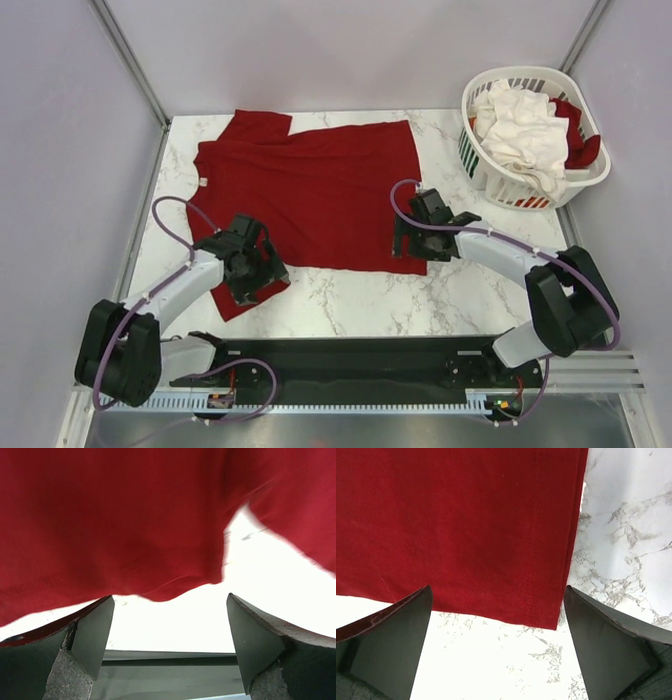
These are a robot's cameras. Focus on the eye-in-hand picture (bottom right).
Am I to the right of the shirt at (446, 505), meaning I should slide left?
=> Yes.
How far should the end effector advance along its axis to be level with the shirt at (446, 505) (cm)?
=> 4.7 centimetres.
